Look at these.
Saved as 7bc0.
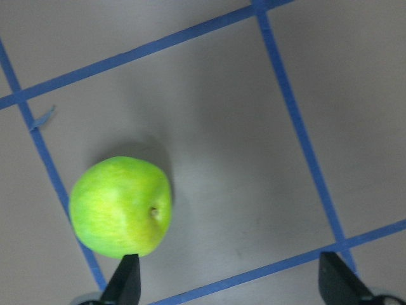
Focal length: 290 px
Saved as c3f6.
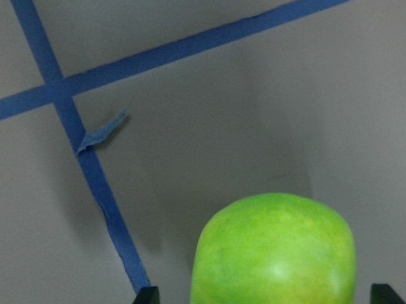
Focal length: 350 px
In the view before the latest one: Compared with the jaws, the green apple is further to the left in the image.
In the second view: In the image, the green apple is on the right.
